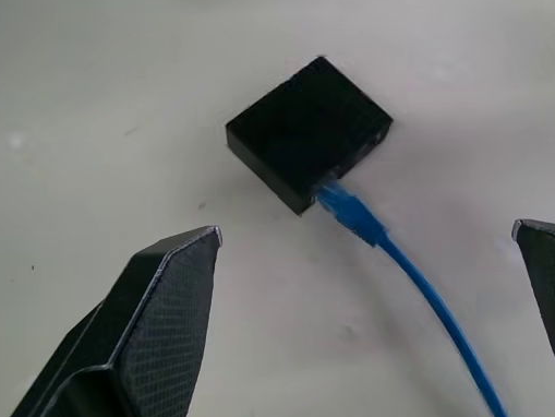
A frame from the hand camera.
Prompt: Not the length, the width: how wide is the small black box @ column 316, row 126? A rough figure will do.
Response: approx. 54 millimeters

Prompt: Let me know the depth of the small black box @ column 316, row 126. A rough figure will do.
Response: approx. 170 millimeters

